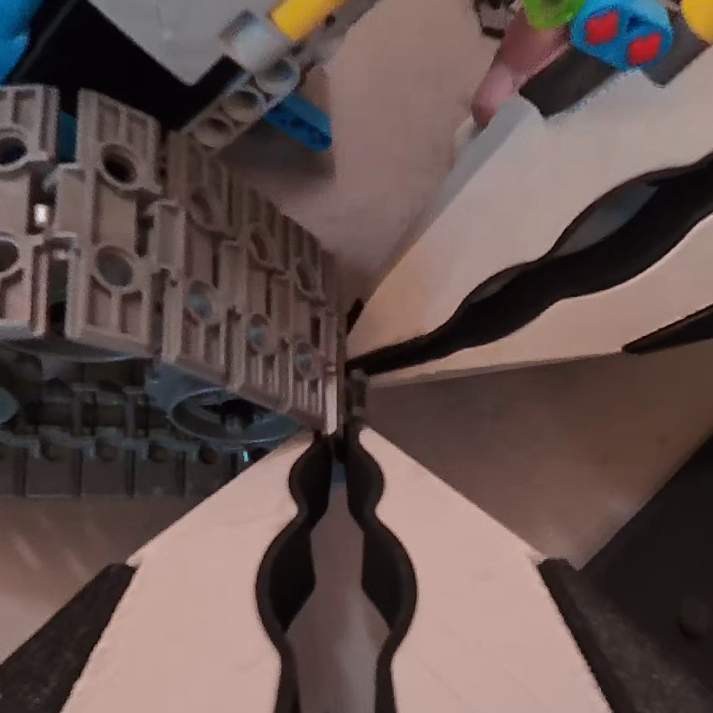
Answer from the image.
Tell me the distance from the viewpoint to the spot at column 451, row 415.
The spot at column 451, row 415 sits about 0.202 m away.
What is the distance between the camera and the spot at column 290, row 482?
About 0.111 m.
What's nearer the camera in this picture, the spot at column 273, row 132 or the grey link track at column 55, row 281?
The grey link track at column 55, row 281 is closer to the camera.
how far between the grey link track at column 55, row 281 and the spot at column 290, row 482
Straight line: 0.046 m.
